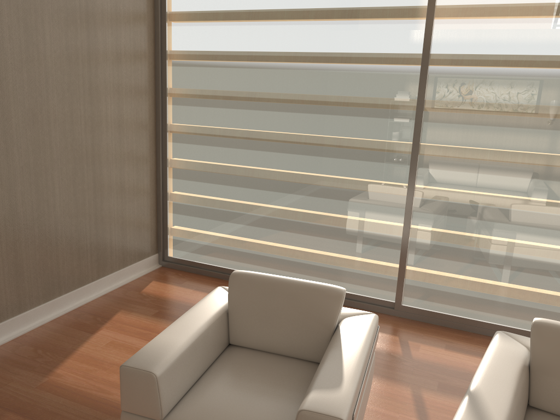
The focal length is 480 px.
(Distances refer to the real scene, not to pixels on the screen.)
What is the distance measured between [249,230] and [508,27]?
2.39 meters

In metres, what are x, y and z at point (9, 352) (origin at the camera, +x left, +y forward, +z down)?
(1.65, 2.96, 0.87)

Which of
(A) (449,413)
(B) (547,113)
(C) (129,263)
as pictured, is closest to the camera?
(A) (449,413)

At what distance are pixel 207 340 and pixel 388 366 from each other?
4.43 ft

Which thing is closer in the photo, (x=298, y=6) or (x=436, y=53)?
(x=436, y=53)

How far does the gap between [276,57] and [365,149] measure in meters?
0.98

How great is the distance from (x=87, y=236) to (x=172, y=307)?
33.0 inches

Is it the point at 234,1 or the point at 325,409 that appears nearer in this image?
the point at 325,409

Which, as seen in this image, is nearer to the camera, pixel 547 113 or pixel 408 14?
pixel 547 113

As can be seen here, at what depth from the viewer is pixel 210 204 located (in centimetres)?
421

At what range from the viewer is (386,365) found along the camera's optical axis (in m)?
3.02

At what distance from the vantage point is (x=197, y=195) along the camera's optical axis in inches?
167

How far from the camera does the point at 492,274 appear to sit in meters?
3.37

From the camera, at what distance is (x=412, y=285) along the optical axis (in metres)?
3.62

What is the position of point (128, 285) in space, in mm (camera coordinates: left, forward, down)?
(1268, 4053, 628)

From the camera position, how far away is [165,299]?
12.5 feet

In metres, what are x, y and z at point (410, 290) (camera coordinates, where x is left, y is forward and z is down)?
(-0.98, 3.63, 0.60)

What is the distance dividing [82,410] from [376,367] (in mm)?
1683

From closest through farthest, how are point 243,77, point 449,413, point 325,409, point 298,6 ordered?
point 325,409
point 449,413
point 298,6
point 243,77

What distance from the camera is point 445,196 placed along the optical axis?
3394 millimetres

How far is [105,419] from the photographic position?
94.9 inches

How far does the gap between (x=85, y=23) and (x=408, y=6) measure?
222 centimetres

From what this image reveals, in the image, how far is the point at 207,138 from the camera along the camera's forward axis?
4.09 meters
